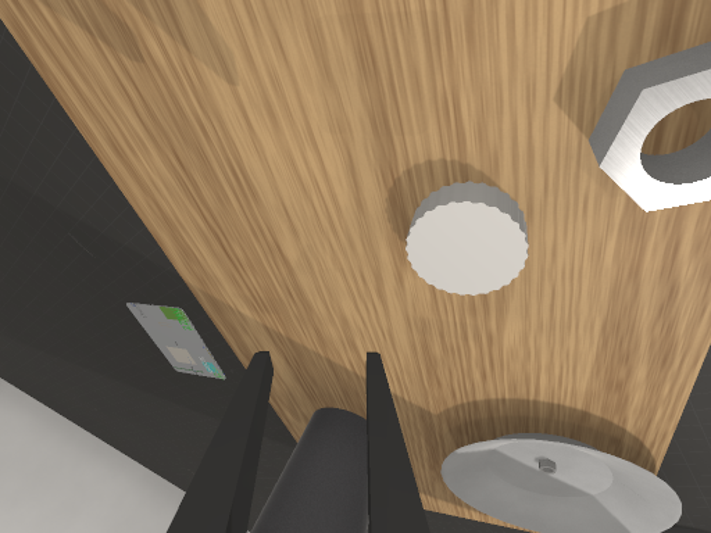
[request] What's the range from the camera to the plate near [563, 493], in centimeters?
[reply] 27.9 centimetres
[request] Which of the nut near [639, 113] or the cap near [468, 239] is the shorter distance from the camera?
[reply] The nut
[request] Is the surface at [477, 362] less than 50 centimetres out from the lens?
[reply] Yes
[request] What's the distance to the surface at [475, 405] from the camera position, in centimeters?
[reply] 24.7 centimetres
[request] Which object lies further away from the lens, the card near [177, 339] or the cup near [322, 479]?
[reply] The card
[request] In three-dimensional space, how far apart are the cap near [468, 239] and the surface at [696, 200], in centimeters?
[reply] 6.8 centimetres
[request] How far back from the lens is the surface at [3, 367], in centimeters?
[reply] 48.1 centimetres
